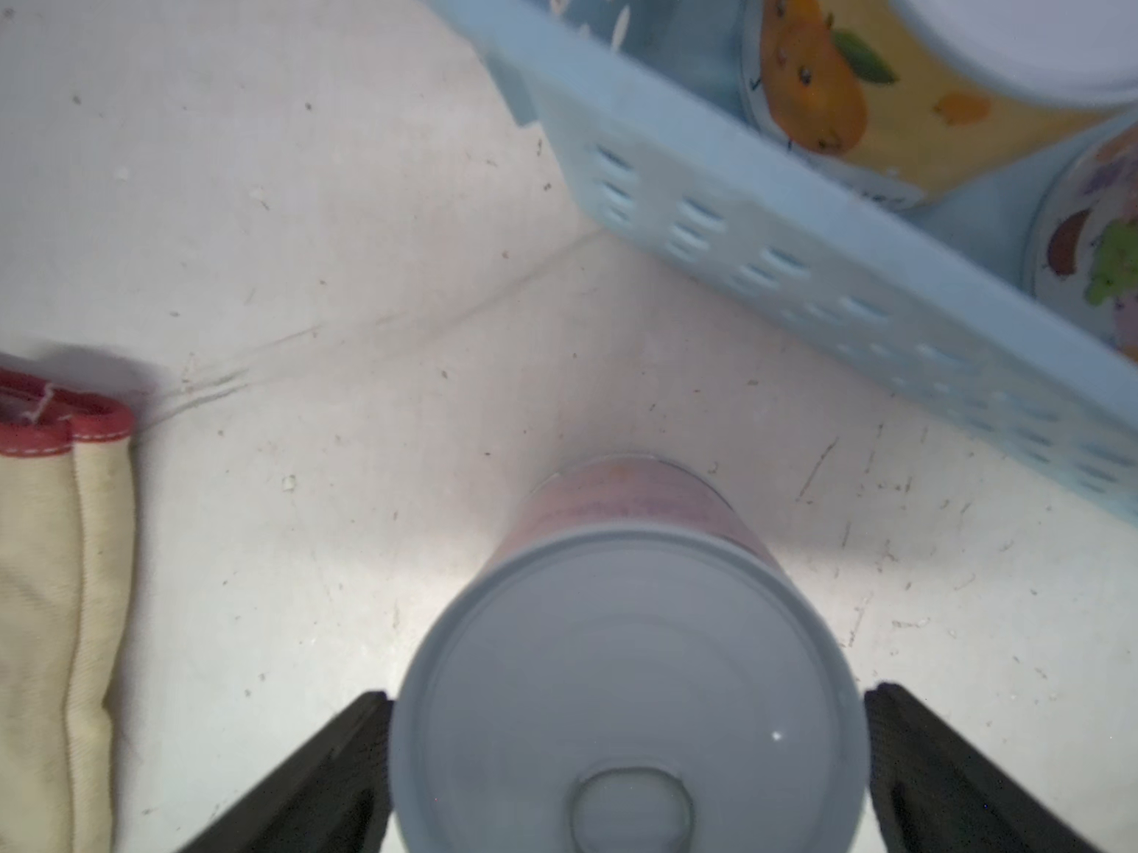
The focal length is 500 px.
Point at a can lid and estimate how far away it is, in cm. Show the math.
Position in the image: (627, 728)
Endpoints: (395, 703), (859, 703)
Apparent span = 859 − 395 = 464 px
Real span ≈ 7.4 cm
Depth = focal length × real span ÷ apparent span = 500 × 7.4 ÷ 464 = 8.0 cm
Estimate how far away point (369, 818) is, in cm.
8.8
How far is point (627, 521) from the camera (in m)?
0.075
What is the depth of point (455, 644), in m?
0.078
